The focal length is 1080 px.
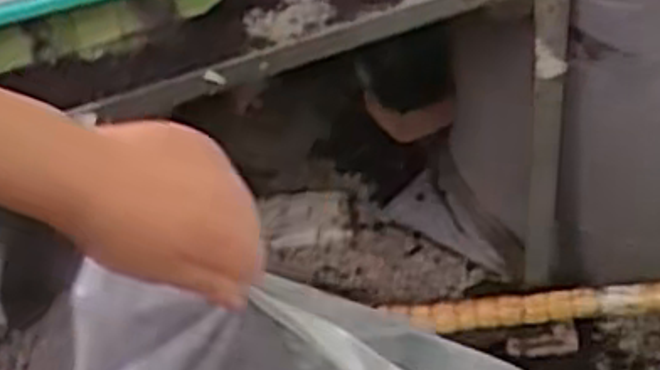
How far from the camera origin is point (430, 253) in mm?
1673

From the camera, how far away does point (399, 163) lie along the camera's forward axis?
1.746 metres

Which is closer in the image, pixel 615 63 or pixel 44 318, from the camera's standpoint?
pixel 615 63

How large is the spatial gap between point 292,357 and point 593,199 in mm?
958

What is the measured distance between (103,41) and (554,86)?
1.690ft

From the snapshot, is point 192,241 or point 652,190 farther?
point 652,190

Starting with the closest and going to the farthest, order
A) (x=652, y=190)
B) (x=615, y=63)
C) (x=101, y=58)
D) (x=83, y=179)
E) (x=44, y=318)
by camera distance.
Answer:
(x=83, y=179) < (x=101, y=58) < (x=615, y=63) < (x=652, y=190) < (x=44, y=318)

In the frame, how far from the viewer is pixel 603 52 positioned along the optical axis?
3.921ft

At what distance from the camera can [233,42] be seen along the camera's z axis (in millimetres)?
1091

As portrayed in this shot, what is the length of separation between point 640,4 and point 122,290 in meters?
0.761

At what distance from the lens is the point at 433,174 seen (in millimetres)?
1706

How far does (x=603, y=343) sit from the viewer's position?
1.549 metres

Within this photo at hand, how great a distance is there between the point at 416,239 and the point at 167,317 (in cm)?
114.4

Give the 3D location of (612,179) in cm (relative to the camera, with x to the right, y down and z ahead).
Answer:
(36.4, -0.7, 137.8)

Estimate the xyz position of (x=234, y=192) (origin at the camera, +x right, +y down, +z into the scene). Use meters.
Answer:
(-0.045, 0.003, 0.516)

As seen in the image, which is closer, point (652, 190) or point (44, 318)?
point (652, 190)

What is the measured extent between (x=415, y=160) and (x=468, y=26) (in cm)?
25.7

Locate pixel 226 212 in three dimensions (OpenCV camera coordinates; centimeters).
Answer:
(-4.7, 1.2, 50.4)

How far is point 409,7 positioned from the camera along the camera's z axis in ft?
3.510

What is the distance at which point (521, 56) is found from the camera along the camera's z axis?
1513 mm

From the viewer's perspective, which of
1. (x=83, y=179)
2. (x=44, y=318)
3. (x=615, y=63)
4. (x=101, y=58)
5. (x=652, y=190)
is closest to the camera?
(x=83, y=179)

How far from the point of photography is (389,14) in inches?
42.20

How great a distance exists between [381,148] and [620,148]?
519 mm
